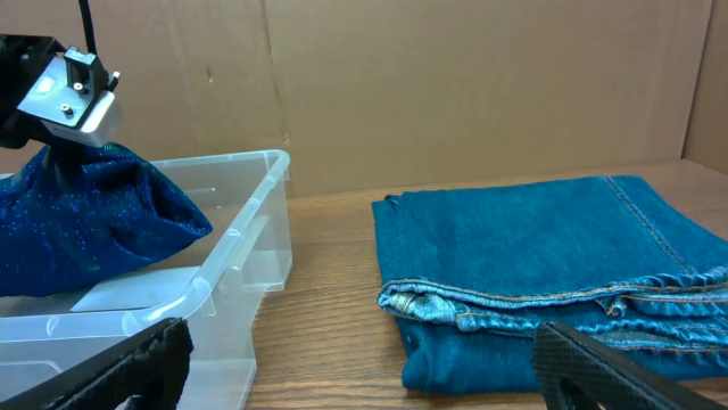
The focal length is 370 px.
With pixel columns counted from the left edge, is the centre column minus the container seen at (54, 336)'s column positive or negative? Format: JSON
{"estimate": "positive"}
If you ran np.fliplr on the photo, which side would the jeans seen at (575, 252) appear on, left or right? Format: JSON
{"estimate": "left"}
